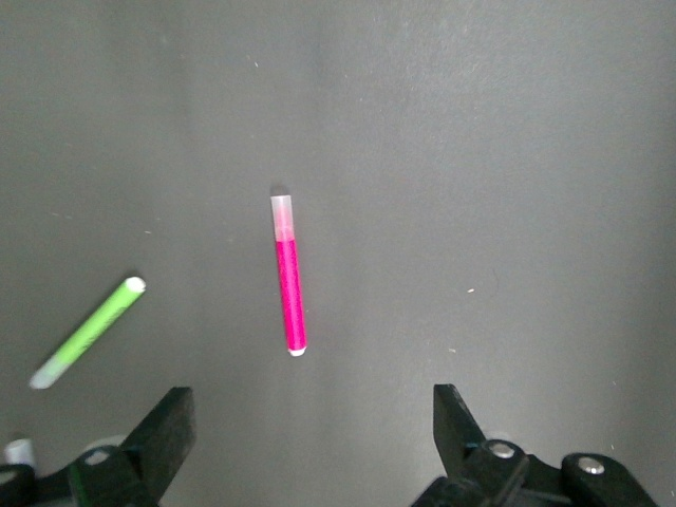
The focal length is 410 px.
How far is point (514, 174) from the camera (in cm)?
32.0
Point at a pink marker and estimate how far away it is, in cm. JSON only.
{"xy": [282, 216], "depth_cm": 32.6}
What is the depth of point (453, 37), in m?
0.302
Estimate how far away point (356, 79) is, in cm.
30.9
